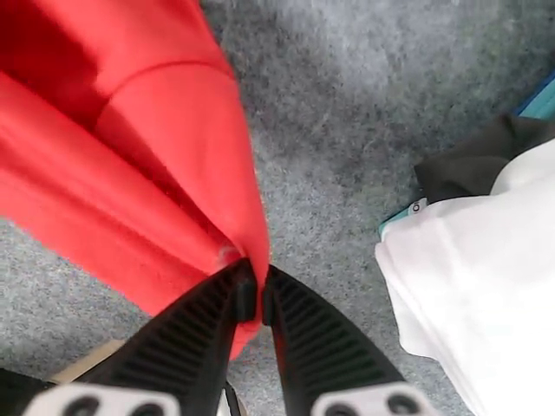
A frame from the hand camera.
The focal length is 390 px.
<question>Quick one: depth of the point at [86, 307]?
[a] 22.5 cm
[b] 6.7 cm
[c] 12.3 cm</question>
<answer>[a] 22.5 cm</answer>
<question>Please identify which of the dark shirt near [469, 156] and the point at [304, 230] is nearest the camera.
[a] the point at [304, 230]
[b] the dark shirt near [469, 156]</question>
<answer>[b] the dark shirt near [469, 156]</answer>
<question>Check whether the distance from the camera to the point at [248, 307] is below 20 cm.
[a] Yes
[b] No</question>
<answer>[a] Yes</answer>
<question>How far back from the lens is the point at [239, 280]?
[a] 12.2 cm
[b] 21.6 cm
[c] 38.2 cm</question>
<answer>[a] 12.2 cm</answer>
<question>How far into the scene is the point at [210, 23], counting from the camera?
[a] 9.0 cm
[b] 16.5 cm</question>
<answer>[b] 16.5 cm</answer>
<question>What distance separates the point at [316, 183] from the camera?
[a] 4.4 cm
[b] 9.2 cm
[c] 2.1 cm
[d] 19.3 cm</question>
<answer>[d] 19.3 cm</answer>
